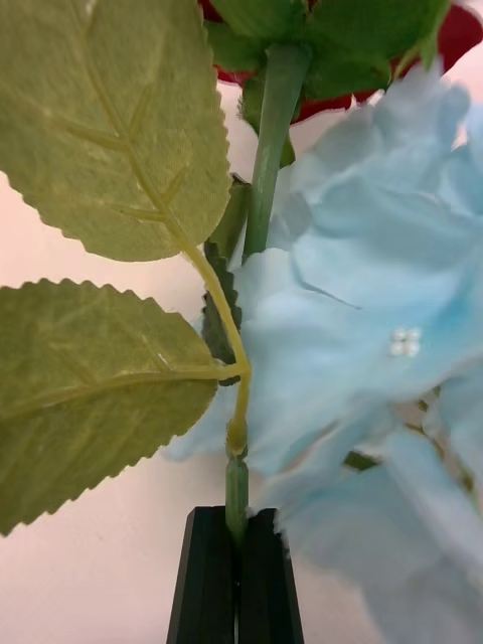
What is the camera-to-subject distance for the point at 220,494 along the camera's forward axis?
0.14 meters

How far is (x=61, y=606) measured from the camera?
0.14m

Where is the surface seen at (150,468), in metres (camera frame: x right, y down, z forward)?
(-0.032, 0.053, 0.143)

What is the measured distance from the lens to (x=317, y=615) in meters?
0.14

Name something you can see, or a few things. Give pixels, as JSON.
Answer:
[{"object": "thin green stem", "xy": [235, 498]}]

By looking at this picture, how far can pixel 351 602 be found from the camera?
14.0 centimetres

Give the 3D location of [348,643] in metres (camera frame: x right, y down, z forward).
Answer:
(0.039, 0.115, 0.140)

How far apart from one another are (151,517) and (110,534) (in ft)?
0.05

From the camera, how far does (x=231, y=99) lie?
0.16 metres

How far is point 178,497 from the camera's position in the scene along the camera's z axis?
14.2cm

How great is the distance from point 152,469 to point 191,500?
0.02m

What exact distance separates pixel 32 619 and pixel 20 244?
13.4 cm

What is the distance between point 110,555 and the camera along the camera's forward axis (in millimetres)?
138

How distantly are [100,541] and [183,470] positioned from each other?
3.8 centimetres

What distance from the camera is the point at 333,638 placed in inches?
5.49
